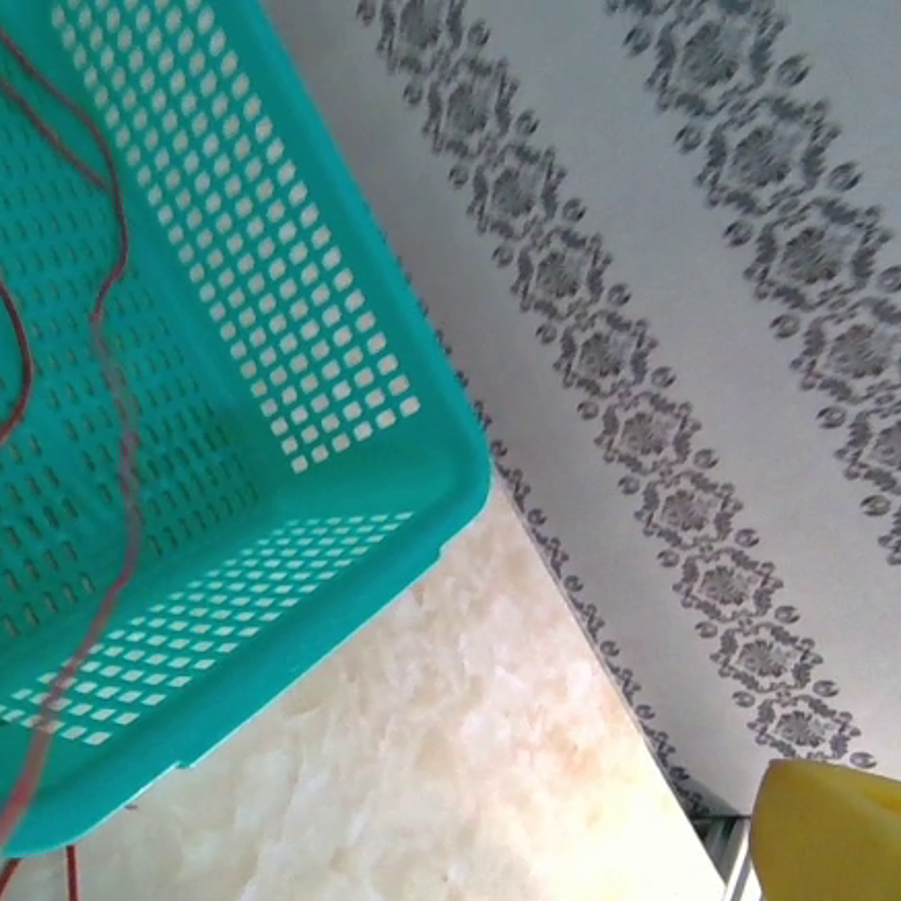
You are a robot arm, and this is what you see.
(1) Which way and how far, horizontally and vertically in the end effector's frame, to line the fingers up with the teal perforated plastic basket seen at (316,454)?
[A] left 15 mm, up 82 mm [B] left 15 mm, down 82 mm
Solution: [B] left 15 mm, down 82 mm
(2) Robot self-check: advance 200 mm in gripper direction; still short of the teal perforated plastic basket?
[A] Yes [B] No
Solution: [A] Yes
